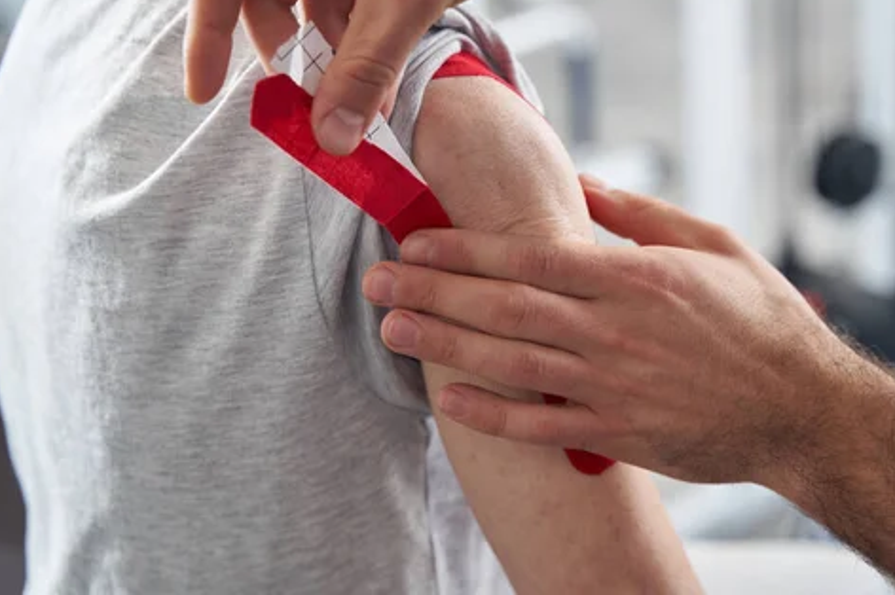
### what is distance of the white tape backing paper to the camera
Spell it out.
sixty-seven centimetres

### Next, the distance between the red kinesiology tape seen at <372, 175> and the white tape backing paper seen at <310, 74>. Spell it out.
four centimetres

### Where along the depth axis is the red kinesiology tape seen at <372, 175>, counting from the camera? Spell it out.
sixty-nine centimetres

